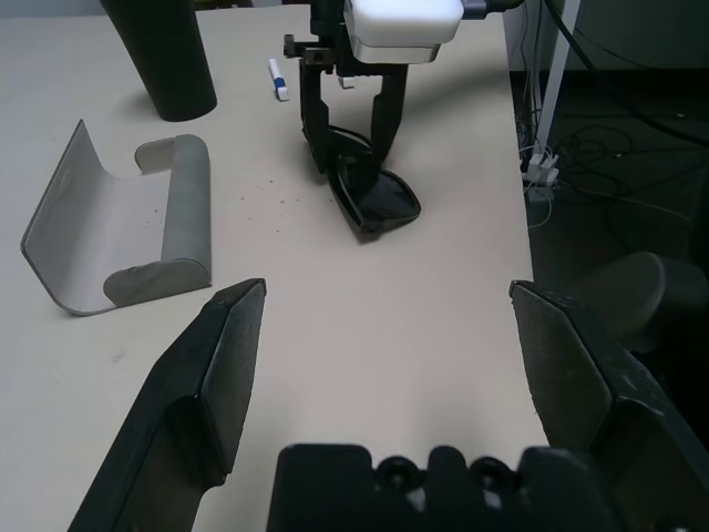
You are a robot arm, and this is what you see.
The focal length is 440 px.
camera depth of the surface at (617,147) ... 162.1cm
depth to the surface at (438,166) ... 31.6cm
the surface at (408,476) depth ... 6.2cm
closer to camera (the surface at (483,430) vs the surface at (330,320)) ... The surface at (483,430)
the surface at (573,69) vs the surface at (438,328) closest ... The surface at (438,328)
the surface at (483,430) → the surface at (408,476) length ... 12.6cm
